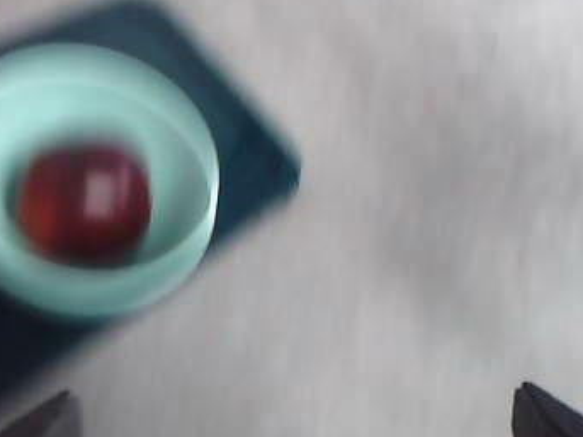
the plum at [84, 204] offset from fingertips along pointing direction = 9 inches
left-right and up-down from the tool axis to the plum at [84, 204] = left by 4 inches, down by 2 inches
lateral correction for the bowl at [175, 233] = left
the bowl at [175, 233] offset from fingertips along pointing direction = 10 inches
